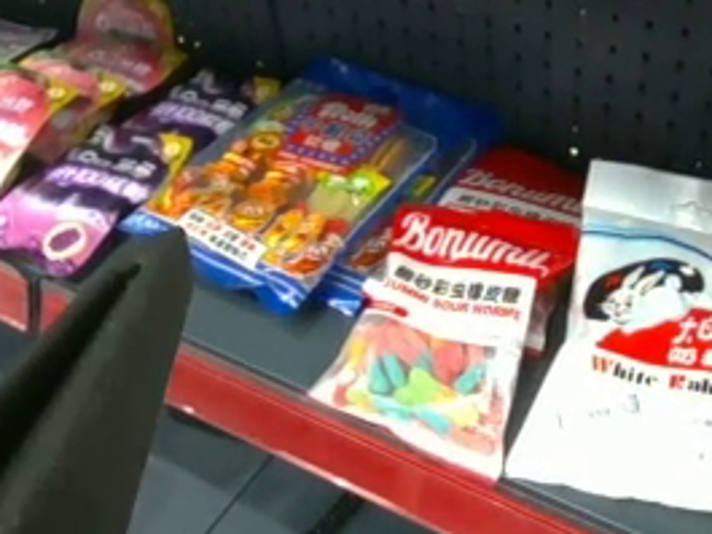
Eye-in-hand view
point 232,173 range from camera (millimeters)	661
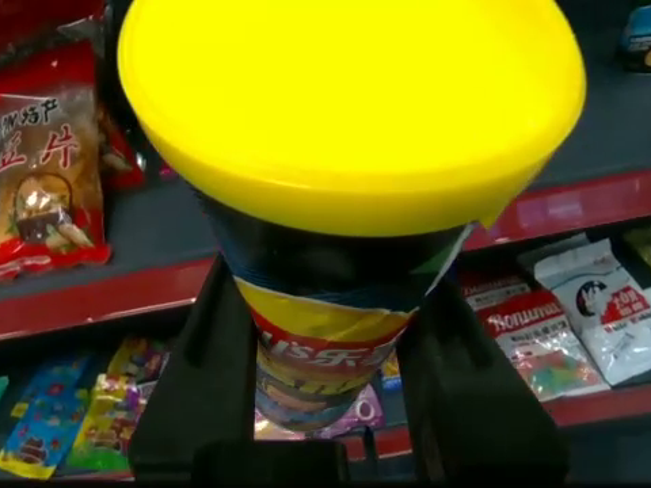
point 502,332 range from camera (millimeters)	719
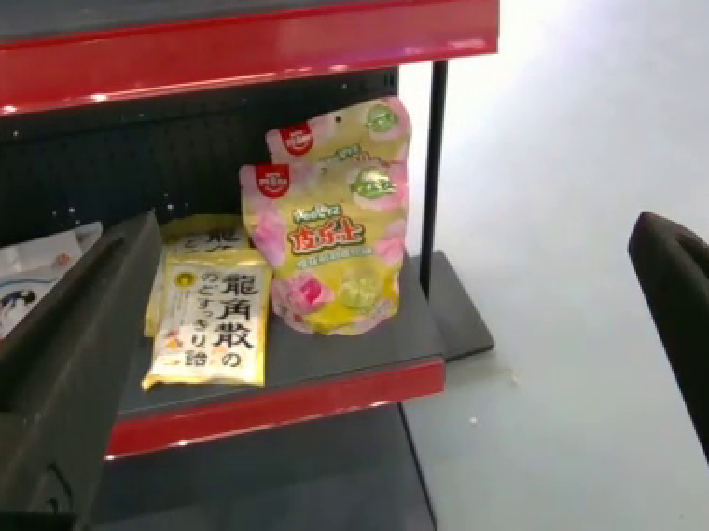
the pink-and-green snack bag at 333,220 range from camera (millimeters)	629
